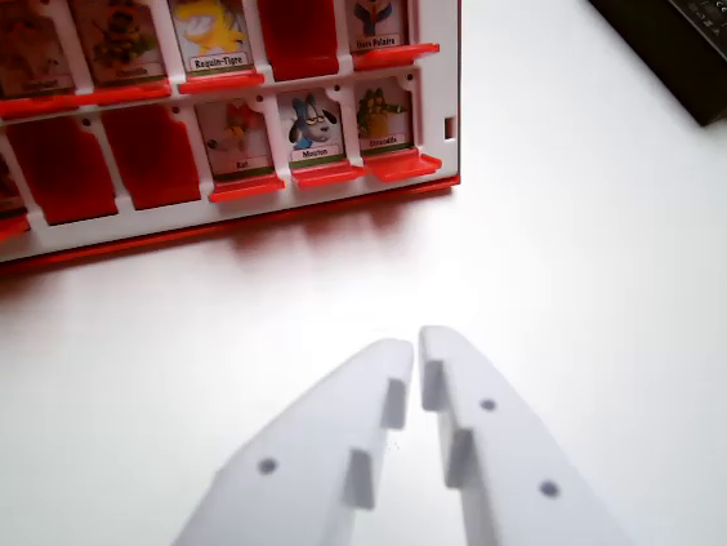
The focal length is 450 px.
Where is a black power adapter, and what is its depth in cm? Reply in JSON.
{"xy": [694, 45], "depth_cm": 24.1}
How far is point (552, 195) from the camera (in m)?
0.224
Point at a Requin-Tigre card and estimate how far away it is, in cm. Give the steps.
Pixel: (212, 36)
Edge pixels: (178, 39), (246, 30)
Size in the image = √((246 − 178)² + (39 − 30)²) = 69 px
True size ≈ 2.5 cm
Distance from the camera = focal length × true size / size in the image = 450 × 2.5 / 69 = 16.3 cm
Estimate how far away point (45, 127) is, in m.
0.159
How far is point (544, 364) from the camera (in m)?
0.191
